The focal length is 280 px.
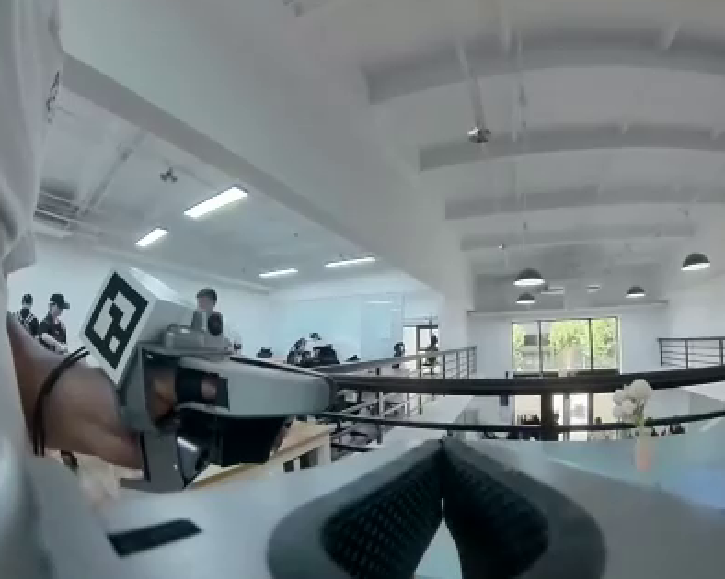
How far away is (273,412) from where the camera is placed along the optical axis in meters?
0.175

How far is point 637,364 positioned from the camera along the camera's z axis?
4.647 metres

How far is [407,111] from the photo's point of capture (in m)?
2.893

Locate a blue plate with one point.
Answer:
(713, 489)

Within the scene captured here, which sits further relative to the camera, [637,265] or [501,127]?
[637,265]

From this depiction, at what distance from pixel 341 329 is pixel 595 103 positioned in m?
6.147

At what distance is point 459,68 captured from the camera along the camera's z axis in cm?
209.4

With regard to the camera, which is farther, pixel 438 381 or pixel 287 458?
pixel 438 381

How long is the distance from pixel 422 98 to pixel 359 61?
0.790 m

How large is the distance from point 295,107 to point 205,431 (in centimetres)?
213.7

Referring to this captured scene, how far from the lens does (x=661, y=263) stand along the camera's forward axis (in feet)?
14.980

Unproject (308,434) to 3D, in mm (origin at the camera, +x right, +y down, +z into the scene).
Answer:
(-292, 701, 1298)

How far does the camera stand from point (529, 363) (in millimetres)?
6054

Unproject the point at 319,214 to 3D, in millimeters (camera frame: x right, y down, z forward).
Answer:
(-351, -591, 2226)

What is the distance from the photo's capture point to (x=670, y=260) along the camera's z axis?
13.735 ft

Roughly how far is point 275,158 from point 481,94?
2.282 meters

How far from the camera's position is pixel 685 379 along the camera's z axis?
0.637m

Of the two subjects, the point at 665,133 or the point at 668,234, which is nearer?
the point at 665,133
